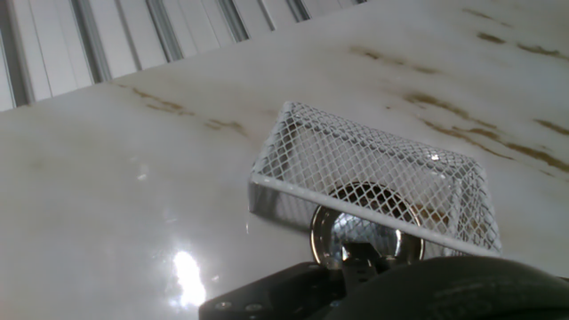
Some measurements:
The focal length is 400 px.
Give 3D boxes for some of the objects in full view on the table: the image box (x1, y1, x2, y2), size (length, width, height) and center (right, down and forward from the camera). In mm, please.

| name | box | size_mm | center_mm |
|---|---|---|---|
| white wire mesh basket | [249, 102, 501, 259] | [116, 76, 59] | [49, 4, 210] |

